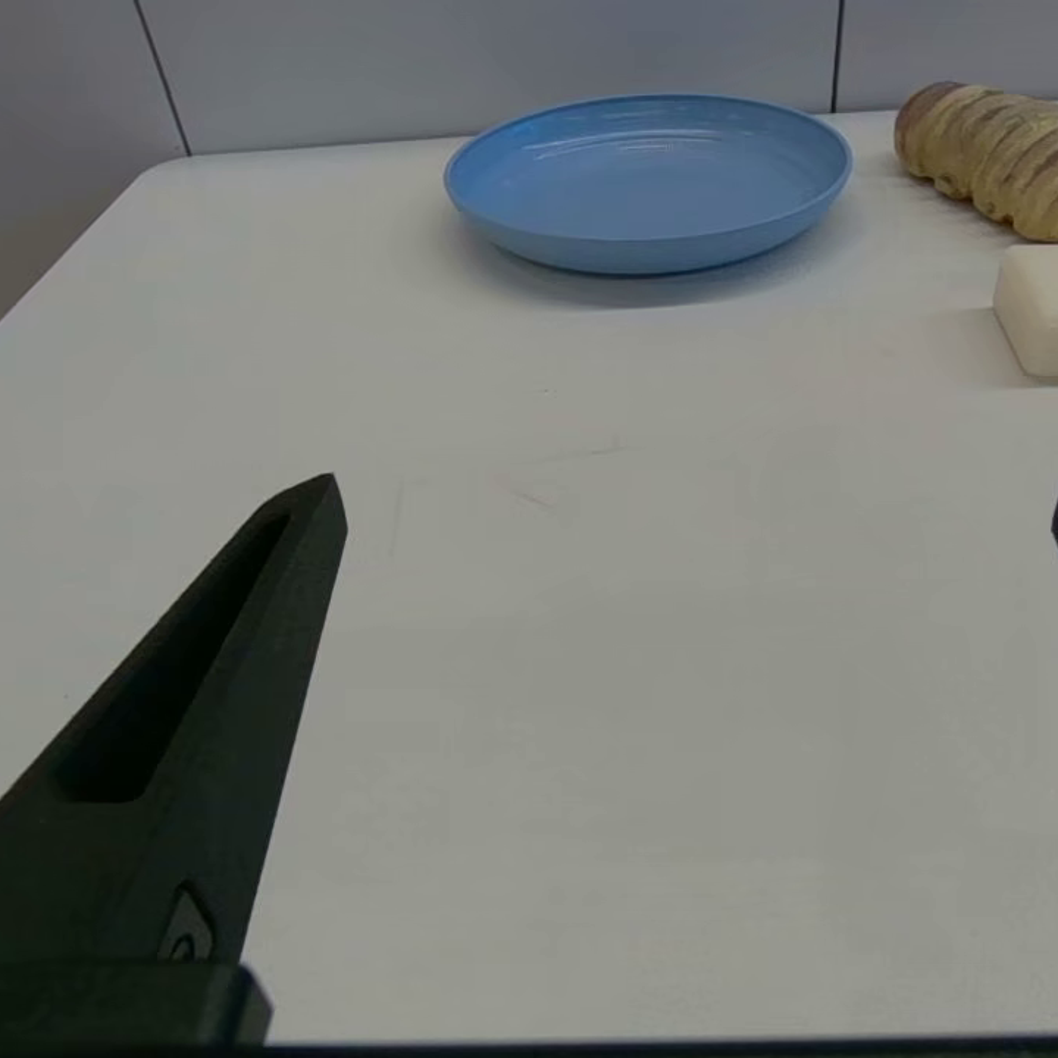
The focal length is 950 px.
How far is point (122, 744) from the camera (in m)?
0.08
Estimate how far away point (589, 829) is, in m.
0.22
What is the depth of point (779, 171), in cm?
50.2
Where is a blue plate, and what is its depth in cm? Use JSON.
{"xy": [631, 185], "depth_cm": 50.6}
